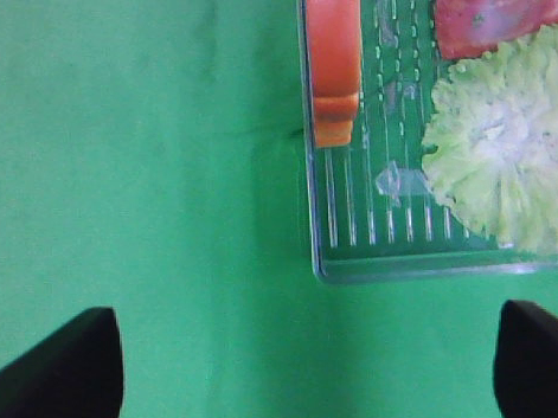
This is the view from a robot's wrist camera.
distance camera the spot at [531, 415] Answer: 10.5 centimetres
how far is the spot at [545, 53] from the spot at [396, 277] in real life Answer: 14.2 centimetres
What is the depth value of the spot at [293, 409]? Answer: 32.4 centimetres
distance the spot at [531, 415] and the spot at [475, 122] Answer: 24.7 centimetres
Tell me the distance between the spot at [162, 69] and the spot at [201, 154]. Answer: 5.1 centimetres
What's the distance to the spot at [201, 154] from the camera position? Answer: 32.3 centimetres
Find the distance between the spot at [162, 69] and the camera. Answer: 32.3 centimetres
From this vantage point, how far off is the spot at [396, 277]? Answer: 33.0 centimetres
